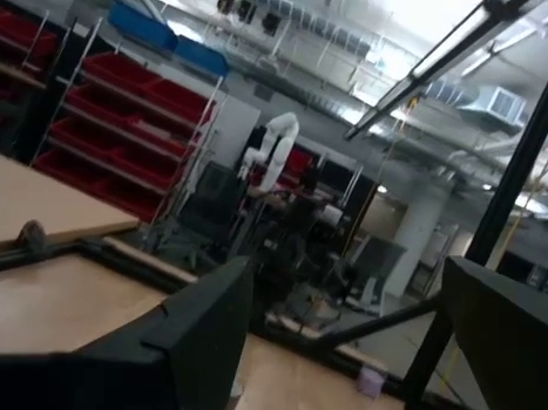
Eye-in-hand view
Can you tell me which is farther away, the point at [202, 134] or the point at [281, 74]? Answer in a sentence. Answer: Looking at the point at [202, 134] and the point at [281, 74], the one further back is the point at [281, 74].
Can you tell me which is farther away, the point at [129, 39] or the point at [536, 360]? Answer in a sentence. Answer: Looking at the point at [129, 39] and the point at [536, 360], the one further back is the point at [129, 39].
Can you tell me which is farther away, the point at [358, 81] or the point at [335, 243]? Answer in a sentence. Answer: Looking at the point at [358, 81] and the point at [335, 243], the one further back is the point at [358, 81].
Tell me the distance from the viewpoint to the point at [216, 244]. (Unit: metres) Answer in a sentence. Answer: Along the camera's viewing axis, the point at [216, 244] is 3.57 m out.
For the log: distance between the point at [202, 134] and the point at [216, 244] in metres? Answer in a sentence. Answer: The Euclidean distance from the point at [202, 134] to the point at [216, 244] measures 1.03 m.
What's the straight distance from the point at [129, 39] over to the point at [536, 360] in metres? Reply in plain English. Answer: Straight-line distance, the point at [129, 39] to the point at [536, 360]: 4.28 m.
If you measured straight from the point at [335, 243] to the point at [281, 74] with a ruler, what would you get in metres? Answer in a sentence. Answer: The distance separating the point at [335, 243] and the point at [281, 74] is roughly 4.59 m.
